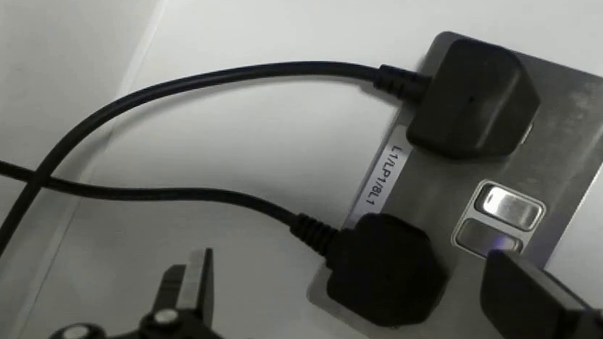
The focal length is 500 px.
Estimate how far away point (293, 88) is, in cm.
26.4
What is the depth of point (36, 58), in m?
0.254
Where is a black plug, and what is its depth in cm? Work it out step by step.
Pixel: (388, 277)
Edges: (298, 217), (437, 301)
Apparent span = √((437 − 298)² + (301 − 217)²) = 162 px
Actual span ≈ 7.3 cm
Distance = focal length × actual span / apparent span = 500 × 7.3 / 162 = 22.5 cm
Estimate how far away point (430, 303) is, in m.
0.219
